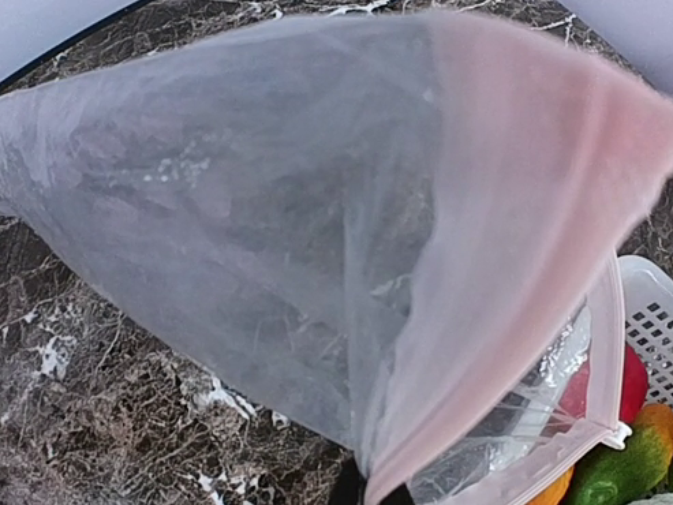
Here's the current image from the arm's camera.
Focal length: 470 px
Q: How far does the camera sit from the spot at pixel (112, 410) in cm? Number only.
A: 26.8
Q: From the spot at pixel (112, 410), how far is the spot at pixel (104, 427) in cm? Number only.
A: 1.3
Q: Judging from the image, how far is the spot at pixel (285, 412) from the spot at pixel (660, 457) in cm? Number only.
A: 26.1
Q: The spot at pixel (97, 498) — depth in cm? Number only.
A: 24.4
Q: Identify whichever of the spot at pixel (29, 40) and the spot at pixel (285, 412) lies farther from the camera.
A: spot at pixel (29, 40)
Q: Estimate the camera's range to the spot at pixel (104, 427). Give it in cm. Number only.
A: 26.3
